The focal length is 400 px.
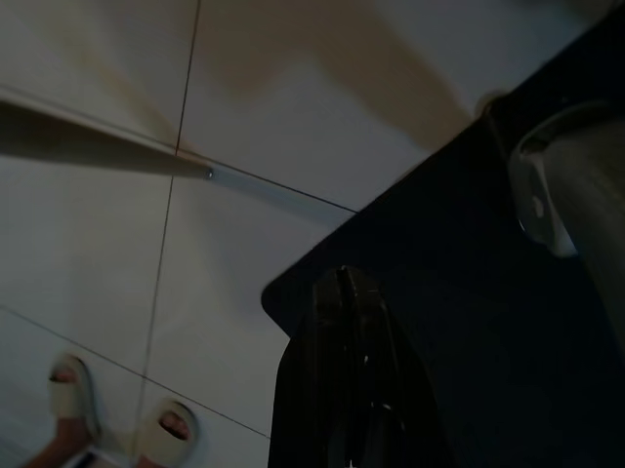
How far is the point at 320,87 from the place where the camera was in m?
0.60

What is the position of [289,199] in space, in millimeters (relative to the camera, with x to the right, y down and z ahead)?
(-44, -57, 668)

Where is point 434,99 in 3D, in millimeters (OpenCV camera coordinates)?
(168, -191, 569)

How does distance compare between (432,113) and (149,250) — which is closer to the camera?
(432,113)

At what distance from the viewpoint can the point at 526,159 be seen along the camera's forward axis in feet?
1.07

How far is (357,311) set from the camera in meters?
0.08

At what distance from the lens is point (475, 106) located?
557 mm

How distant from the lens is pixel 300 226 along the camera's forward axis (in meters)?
0.68

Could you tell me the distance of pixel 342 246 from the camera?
2.182ft

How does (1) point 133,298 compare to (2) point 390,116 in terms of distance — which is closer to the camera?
(2) point 390,116

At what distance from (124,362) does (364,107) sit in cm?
75.1

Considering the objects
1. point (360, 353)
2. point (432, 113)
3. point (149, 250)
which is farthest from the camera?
point (149, 250)

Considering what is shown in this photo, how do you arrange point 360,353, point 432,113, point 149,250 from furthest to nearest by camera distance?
point 149,250 → point 432,113 → point 360,353

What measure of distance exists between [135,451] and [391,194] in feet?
2.82

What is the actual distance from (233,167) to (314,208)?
0.509 ft

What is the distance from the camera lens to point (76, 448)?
0.92 metres

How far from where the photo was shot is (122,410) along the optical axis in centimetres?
92.3

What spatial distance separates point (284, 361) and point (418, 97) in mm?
560

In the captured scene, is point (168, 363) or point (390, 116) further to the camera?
point (168, 363)

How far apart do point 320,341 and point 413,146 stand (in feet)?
1.83

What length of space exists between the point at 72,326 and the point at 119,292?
0.565 ft

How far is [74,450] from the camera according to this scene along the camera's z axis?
0.91 m

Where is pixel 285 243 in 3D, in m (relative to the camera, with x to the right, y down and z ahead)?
(-0.053, 0.017, 0.692)
